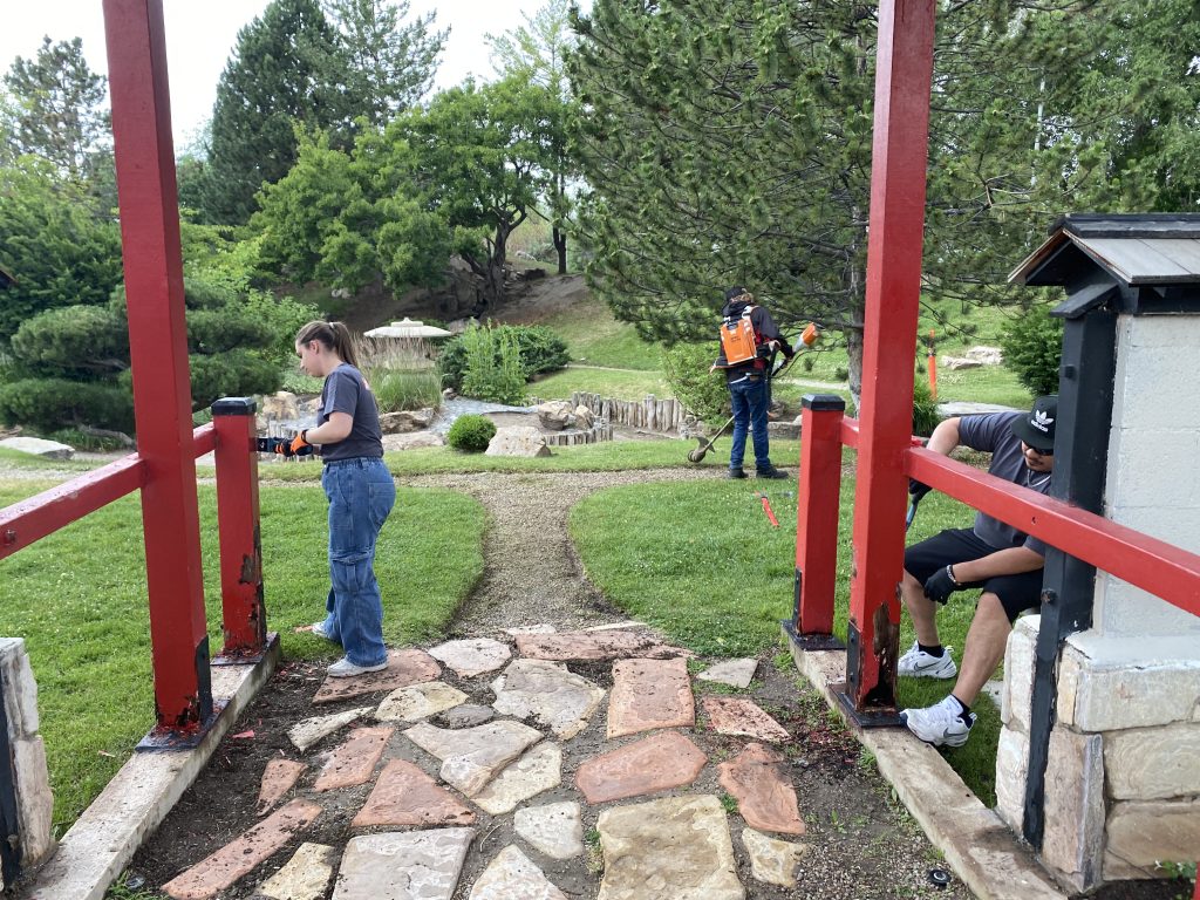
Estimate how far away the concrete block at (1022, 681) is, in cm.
234.2
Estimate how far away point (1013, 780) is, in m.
2.373
